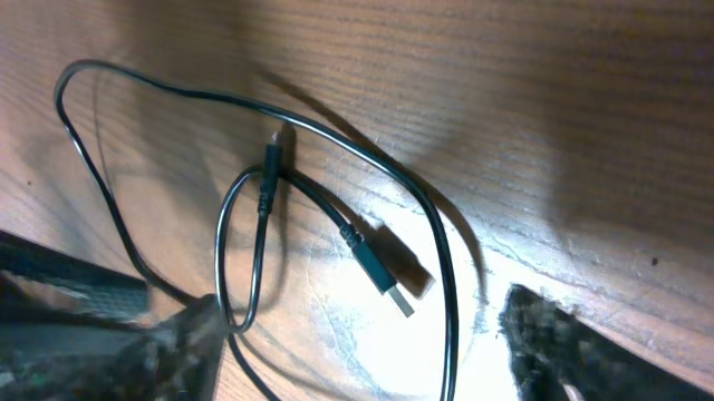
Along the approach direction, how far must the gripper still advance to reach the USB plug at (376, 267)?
0.044 m.
